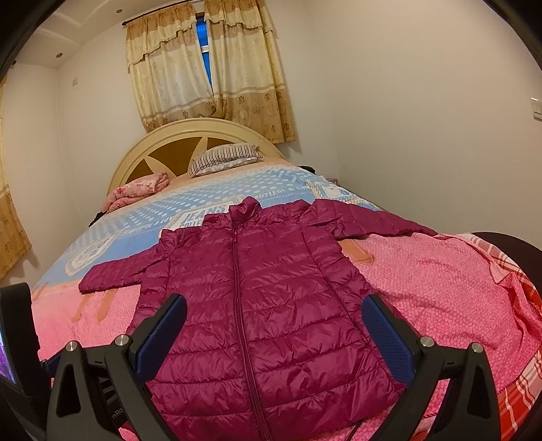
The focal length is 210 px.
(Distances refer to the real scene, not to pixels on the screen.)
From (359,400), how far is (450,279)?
0.264 meters

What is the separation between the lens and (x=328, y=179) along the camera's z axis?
2.177 meters

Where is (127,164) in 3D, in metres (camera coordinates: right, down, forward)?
(-1.403, -0.576, 1.684)

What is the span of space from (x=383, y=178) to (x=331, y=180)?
71.4cm

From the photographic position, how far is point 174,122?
1.663 metres

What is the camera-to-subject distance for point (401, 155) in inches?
48.15

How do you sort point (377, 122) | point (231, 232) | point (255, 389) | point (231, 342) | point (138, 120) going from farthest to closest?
point (138, 120) > point (377, 122) > point (231, 232) > point (231, 342) > point (255, 389)

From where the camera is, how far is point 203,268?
0.421 metres

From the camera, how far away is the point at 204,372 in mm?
212

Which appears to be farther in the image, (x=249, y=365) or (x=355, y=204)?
(x=355, y=204)

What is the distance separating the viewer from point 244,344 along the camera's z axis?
247 mm

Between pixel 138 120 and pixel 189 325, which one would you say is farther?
pixel 138 120

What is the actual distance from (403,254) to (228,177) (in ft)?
3.733

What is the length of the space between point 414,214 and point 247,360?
1.502 meters

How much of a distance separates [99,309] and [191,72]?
6.633 ft

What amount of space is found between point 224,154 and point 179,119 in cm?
64.4

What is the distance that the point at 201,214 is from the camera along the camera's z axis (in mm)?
778

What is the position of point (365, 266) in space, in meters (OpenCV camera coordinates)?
(0.172, 0.082, 0.353)

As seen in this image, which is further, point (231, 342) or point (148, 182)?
point (148, 182)

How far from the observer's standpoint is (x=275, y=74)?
5.500 feet

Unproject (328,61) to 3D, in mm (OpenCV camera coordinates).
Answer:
(532, -1521, 1536)

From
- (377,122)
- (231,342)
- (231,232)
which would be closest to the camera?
(231,342)

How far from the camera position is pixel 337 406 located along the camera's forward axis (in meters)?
0.161
